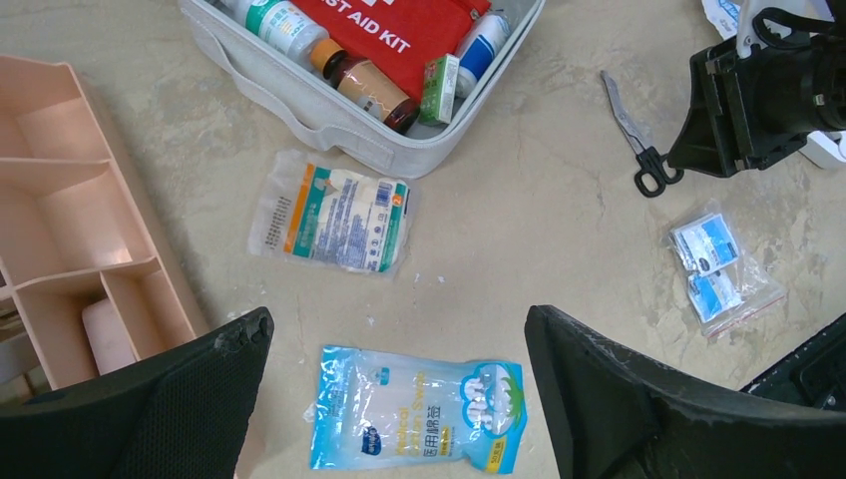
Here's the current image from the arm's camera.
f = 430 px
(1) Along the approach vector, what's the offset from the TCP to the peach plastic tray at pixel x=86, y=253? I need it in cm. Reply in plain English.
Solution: For the fingertips to be even with the peach plastic tray at pixel x=86, y=253, the arm must advance 11.9 cm.
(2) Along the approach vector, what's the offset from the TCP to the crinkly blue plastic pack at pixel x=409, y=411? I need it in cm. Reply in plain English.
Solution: For the fingertips to be even with the crinkly blue plastic pack at pixel x=409, y=411, the arm must advance 5.0 cm.
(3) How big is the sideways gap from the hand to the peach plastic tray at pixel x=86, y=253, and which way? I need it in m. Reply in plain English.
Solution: The TCP must translate sideways to align with the peach plastic tray at pixel x=86, y=253, by 0.239 m left.
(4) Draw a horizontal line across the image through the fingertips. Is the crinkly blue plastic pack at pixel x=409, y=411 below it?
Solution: Yes.
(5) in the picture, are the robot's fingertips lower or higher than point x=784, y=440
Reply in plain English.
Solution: In the picture, the robot's fingertips appear higher than point x=784, y=440.
